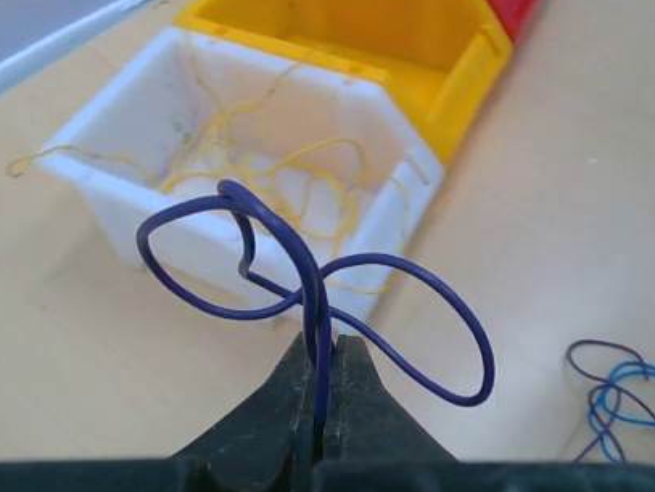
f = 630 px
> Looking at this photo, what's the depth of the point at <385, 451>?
Its depth is about 3.0 inches.
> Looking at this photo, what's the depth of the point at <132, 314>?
Its depth is about 14.0 inches.
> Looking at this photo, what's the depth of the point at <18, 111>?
Its depth is about 18.5 inches.
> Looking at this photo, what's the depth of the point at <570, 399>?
Its depth is about 12.0 inches.
